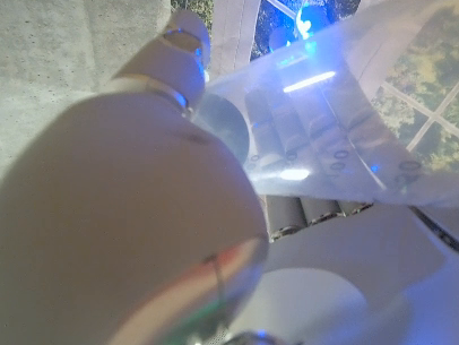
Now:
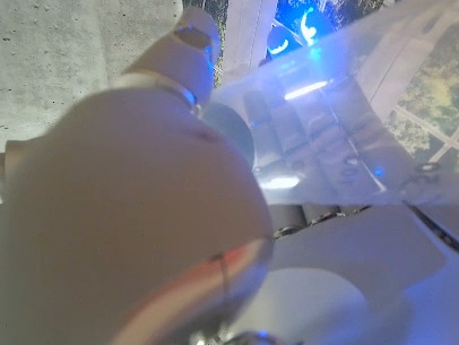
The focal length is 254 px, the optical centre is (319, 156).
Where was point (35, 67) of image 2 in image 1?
[17, 37]
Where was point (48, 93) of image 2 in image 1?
[32, 65]
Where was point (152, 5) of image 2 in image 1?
out of view
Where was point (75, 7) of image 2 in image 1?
out of view
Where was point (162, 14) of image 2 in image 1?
out of view
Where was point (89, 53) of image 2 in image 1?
[73, 24]
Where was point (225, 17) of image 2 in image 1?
out of view
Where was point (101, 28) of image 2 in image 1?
out of view
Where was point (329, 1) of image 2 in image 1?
out of view
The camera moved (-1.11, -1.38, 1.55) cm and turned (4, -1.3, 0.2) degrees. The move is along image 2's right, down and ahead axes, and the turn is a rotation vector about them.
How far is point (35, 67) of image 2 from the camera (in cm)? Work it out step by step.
In image 1: (17, 37)
Lens distortion: small, but non-square pixels can throw off triangulation
Depth ≈ 61.9 cm
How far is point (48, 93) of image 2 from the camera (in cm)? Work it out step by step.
In image 1: (32, 65)
Lens distortion: small, but non-square pixels can throw off triangulation
Depth ≈ 66.5 cm
